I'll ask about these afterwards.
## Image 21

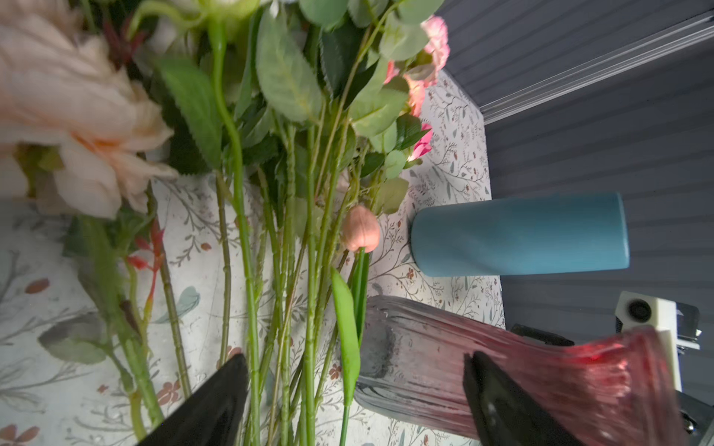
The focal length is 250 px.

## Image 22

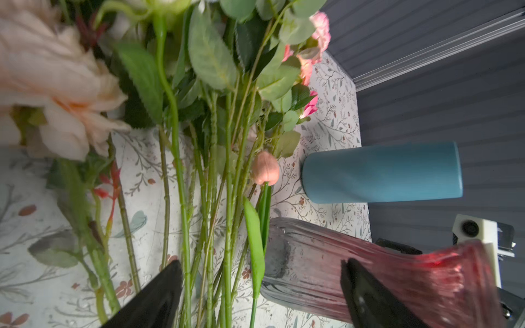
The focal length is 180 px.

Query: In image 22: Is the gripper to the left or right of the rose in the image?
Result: right
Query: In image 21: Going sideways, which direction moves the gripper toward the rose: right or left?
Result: left
